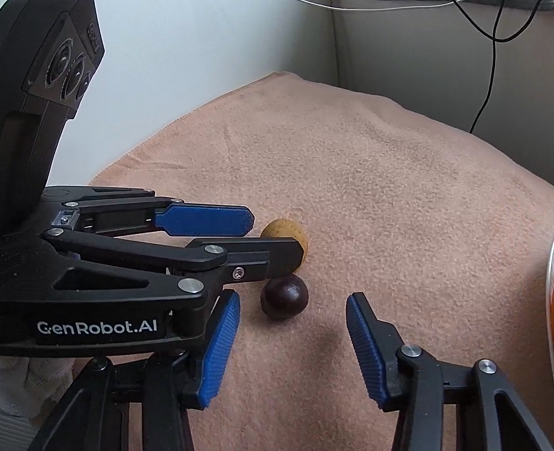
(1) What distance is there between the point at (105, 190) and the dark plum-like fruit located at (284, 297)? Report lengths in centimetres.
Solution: 12.2
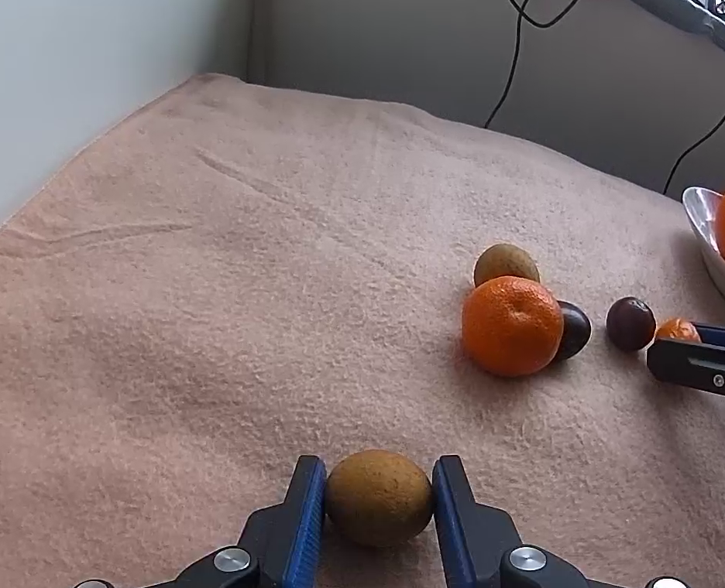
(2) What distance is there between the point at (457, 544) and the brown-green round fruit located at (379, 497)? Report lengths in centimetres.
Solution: 2.6
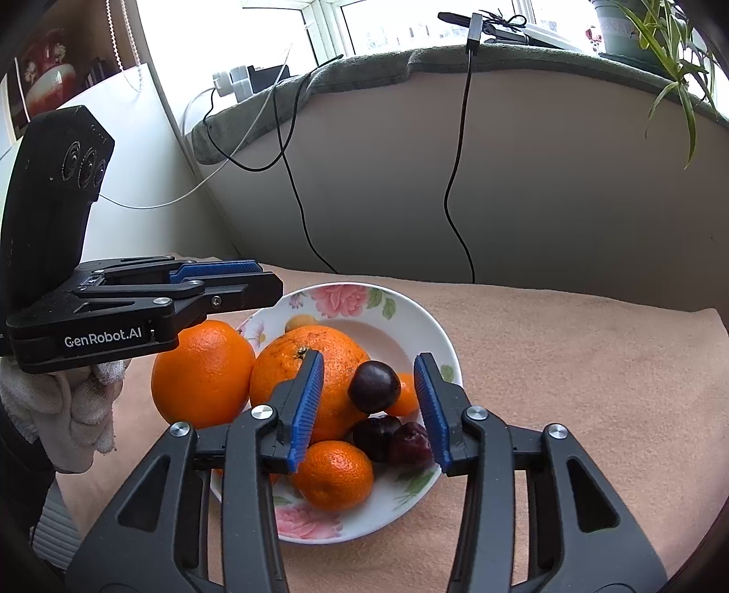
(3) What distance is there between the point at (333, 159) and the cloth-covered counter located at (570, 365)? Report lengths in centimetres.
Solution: 33.7
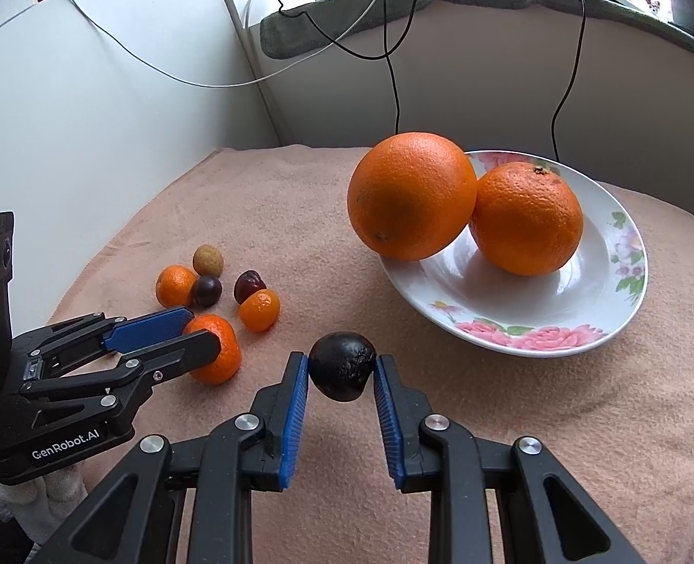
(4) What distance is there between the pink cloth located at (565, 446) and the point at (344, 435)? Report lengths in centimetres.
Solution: 11.0
